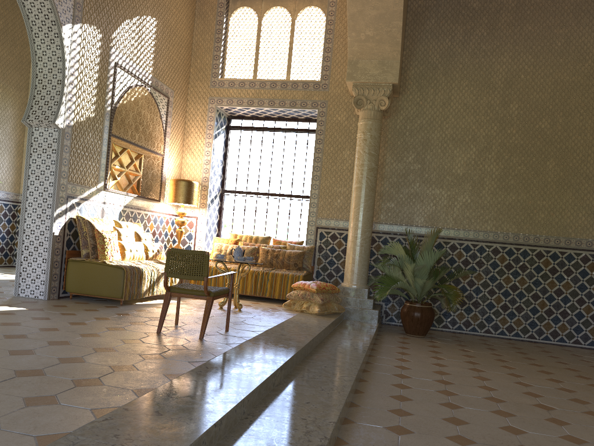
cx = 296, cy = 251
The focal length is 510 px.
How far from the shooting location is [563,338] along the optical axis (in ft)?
39.6

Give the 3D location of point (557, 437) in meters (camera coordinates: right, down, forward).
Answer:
(2.76, 1.96, 5.43)

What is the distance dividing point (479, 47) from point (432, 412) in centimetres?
991

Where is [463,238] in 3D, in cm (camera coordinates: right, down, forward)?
(406, -31, 1255)

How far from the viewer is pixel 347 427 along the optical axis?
5.13 meters

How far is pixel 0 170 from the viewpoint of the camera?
1446 cm

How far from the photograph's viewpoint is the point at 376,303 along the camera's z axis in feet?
42.6

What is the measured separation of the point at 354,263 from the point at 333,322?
8.07 feet

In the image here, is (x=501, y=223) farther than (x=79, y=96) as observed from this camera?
Yes

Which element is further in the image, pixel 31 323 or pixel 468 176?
pixel 468 176

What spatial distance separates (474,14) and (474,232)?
531 centimetres

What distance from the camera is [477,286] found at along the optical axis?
1248cm

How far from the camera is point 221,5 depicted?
45.7 ft

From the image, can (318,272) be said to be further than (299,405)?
Yes

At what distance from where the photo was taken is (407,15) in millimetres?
12888

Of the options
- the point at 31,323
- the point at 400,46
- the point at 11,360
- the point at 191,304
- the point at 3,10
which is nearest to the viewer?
the point at 11,360

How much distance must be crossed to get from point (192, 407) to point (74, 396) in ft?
3.15

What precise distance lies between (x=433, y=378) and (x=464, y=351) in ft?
9.55

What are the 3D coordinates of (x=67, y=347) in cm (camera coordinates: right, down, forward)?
(-262, 109, 586)

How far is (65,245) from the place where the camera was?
31.7 ft

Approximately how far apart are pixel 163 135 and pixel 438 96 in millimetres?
6931

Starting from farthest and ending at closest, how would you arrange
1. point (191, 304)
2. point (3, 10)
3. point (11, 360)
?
1. point (3, 10)
2. point (191, 304)
3. point (11, 360)

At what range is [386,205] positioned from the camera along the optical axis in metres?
13.0
